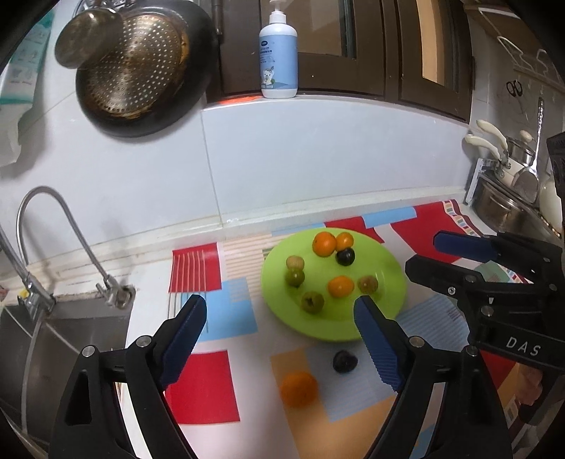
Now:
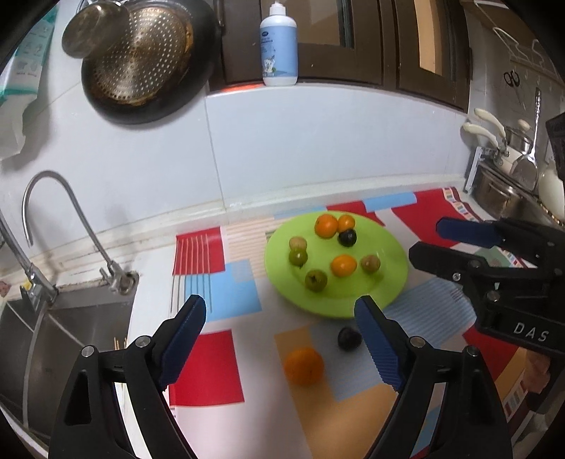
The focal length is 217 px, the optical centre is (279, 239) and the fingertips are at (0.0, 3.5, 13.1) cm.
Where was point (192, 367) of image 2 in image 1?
[188, 386]
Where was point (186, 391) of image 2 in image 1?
[182, 409]
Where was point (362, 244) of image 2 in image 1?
[360, 263]
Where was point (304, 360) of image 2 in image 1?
[299, 384]
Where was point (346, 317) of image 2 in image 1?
[342, 340]
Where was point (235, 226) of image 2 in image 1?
[232, 243]
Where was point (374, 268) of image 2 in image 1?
[371, 289]
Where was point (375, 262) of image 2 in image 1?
[373, 284]
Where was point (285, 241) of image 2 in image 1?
[282, 260]
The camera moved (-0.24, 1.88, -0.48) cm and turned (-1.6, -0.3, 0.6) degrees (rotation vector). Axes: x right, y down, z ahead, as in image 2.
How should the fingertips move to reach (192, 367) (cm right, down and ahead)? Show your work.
In image 1: (188, 386)
Lens distortion: too large to triangulate
Estimated depth ≈ 20.0 cm
Right of the camera ≈ -9.9 cm
Down from the camera ≈ 14.4 cm
From the fingertips = (right, down, depth) - fingertips = (-9.9, 14.4, 20.0) - (0.0, 3.5, 13.1) = (-9.9, 10.9, 6.9) cm
Between the fingers? no
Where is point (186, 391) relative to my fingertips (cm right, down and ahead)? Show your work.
In image 1: (182, 409)
Lens distortion: too large to triangulate
Estimated depth ≈ 17.5 cm
Right of the camera ≈ -10.1 cm
Down from the camera ≈ 16.3 cm
From the fingertips = (right, down, depth) - fingertips = (-10.1, 16.3, 17.5) - (0.0, 3.5, 13.1) = (-10.1, 12.8, 4.4) cm
Between the fingers? no
